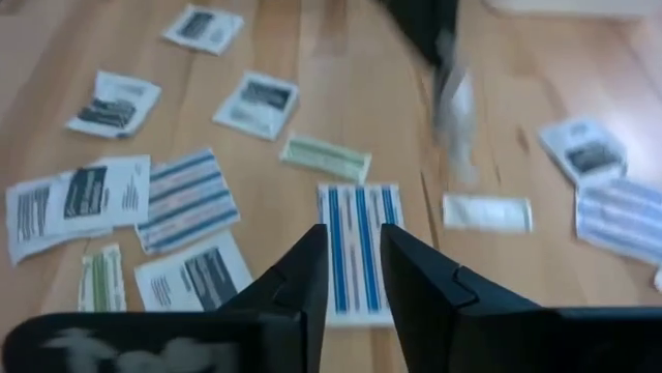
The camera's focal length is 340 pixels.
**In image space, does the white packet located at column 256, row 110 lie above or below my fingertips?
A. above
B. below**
A.

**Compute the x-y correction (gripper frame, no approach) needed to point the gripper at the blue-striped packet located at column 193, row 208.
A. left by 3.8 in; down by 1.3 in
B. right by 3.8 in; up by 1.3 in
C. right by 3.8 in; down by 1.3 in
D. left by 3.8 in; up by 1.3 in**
A.

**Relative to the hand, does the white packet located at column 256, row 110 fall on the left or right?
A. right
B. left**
B.

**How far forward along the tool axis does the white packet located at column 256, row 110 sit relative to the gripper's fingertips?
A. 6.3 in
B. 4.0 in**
A.

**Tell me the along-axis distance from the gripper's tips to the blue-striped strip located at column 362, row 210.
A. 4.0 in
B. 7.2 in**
A.

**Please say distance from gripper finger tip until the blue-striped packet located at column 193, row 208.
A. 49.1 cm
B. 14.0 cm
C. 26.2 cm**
B.

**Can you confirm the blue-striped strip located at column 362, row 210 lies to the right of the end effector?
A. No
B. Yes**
B.

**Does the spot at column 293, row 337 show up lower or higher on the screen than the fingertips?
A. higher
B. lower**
B.

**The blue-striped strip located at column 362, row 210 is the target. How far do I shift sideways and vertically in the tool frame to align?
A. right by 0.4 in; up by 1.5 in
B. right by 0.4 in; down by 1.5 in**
B.

